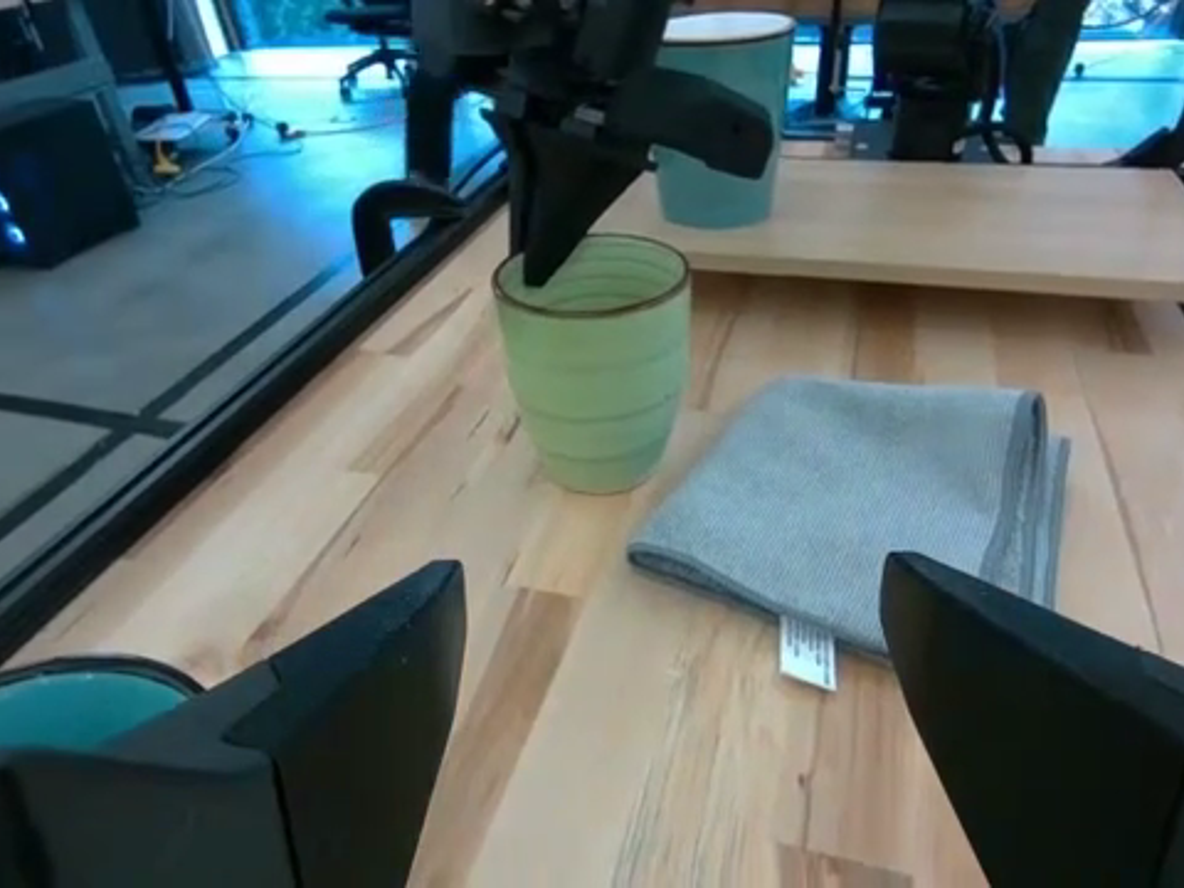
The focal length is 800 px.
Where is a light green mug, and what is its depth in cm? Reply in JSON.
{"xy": [593, 366], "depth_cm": 32.6}
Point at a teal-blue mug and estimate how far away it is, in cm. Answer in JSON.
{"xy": [8, 701], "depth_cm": 20.3}
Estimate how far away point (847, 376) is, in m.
0.47
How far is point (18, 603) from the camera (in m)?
0.34
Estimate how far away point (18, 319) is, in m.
2.63
